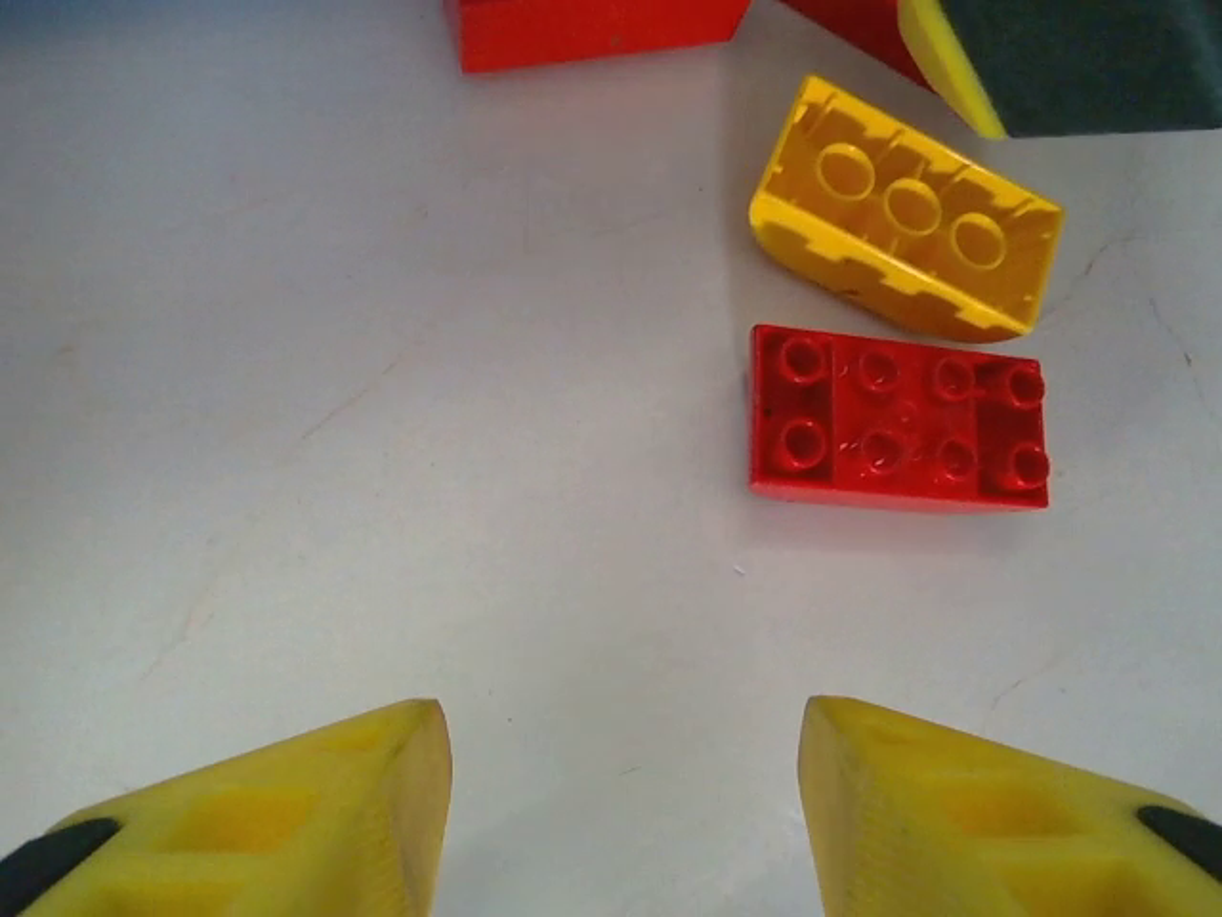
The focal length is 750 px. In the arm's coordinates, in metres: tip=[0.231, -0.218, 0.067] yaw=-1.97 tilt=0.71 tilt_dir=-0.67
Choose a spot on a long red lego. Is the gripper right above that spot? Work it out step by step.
Long red lego: pixel (863, 29)
Spot straight below the gripper: (563, 701)
Error right in the picture ≈ 0.070 m
Error up in the picture ≈ 0.153 m
Picture right, in the arm's axes = (cos(yaw), sin(yaw)) = (cos(-1.97), sin(-1.97)) = (-0.389, -0.921)
Picture up, in the arm's axes = (-sin(yaw), cos(yaw)) = (0.921, -0.389)
Move = error right × picture right + error up × picture up = 0.070 × (-0.389, -0.921) + 0.153 × (0.921, -0.389) = (0.114, -0.124) m
Target = tip + move = (0.231, -0.218) + (0.114, -0.124) = (0.345, -0.342) m
Length of the move = √(0.114² + (-0.124)²) = 0.168 m
Lined up (within 0.02 m)? 0.168 ≥ 0.02, so no
